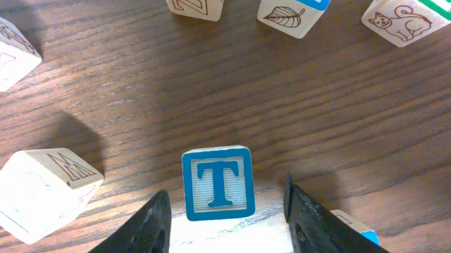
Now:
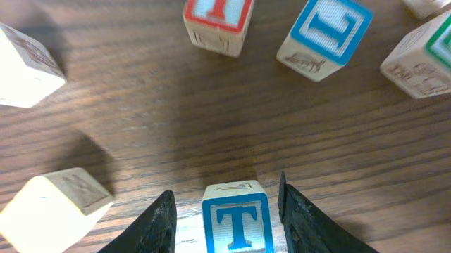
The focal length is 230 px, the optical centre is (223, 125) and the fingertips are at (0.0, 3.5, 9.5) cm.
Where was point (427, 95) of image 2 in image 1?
[410, 41]
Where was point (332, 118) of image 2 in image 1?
[318, 74]
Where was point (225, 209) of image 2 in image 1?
[206, 163]
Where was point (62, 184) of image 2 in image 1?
[45, 159]
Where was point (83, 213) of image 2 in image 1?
[70, 187]
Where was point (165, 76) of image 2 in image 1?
[146, 46]
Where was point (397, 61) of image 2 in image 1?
[376, 9]
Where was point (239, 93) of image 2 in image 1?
[223, 58]
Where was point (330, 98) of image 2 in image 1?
[314, 55]
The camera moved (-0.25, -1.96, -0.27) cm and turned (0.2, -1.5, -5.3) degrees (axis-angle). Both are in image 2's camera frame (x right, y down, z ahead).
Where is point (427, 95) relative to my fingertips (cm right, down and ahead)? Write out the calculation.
Same point in image 1: (410, 41)
Lens distortion: small
Corrected for the turn = (410, 41) rotated by (-0.2, 1.5, 5.3) degrees = (427, 58)
Shift in y = 58 - 95 = -37 px
Pixels from centre = 58 - 125 = -67 px
Depth = (focal length * move down - pixels from centre * move ahead) / shift = (230 * (-1.96) - (-67) * (-0.27)) / (-37) = (-450.8 - 18.09) / (-37) = -468.89 / (-37) = 12.7 cm
Right of the camera ~ 11.5 cm
Down from the camera ~ -1.7 cm
Offset = (right, down, depth) - fingertips = (11.5, -1.7, 12.7) - (0.0, 3.5, 9.5) = (11.5, -5.2, 3.2) cm
Between the fingers? no
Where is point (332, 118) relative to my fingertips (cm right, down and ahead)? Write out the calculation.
Same point in image 1: (318, 74)
Lens distortion: small
Corrected for the turn = (318, 74) rotated by (-0.2, 1.5, 5.3) degrees = (329, 84)
Shift in y = 84 - 118 = -34 px
Pixels from centre = 84 - 125 = -41 px
Depth = (focal length * move down - pixels from centre * move ahead) / shift = (230 * (-1.96) - (-41) * (-0.27)) / (-34) = (-450.8 - 11.07) / (-34) = -461.87 / (-34) = 13.6 cm
Right of the camera = (x - centre x) * depth / focal length = (332 - 223) * 13.6 / 230 = 6.4 cm
Down from the camera = (y - centre y) * depth / focal length = (118 - 125) * 13.6 / 230 = -0.4 cm
Offset = (right, down, depth) - fingertips = (6.4, -0.4, 13.6) - (0.0, 3.5, 9.5) = (6.4, -3.9, 4.1) cm
Between the fingers? no
